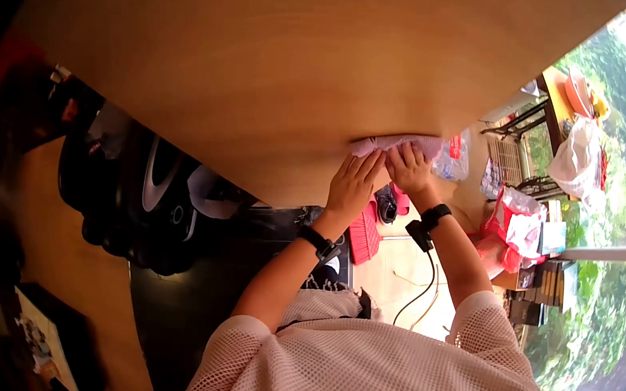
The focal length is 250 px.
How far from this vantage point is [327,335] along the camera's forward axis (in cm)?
26.0

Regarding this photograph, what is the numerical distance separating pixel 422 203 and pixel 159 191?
0.987 m

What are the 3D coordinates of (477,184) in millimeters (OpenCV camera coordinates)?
(1107, -85, 1403)

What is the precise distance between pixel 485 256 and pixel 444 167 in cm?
57.8

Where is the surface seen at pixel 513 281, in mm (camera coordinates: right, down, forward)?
(1195, 518, 1047)

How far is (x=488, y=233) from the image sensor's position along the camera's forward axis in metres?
1.175

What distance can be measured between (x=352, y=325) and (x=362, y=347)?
5.0cm

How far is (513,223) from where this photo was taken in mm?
930

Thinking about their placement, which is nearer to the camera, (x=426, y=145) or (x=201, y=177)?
(x=426, y=145)

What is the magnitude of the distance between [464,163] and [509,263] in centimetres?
63.8

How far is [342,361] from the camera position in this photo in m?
0.201

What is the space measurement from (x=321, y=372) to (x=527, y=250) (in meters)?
1.448

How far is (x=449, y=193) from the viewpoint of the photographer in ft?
4.539

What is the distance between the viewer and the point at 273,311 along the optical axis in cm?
32.1

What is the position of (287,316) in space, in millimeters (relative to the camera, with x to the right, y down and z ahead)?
(-47, 202, 379)

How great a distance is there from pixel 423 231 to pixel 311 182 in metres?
0.653

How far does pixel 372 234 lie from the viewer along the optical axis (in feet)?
4.303

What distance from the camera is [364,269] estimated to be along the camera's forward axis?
1.313m

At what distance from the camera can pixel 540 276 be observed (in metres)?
0.993
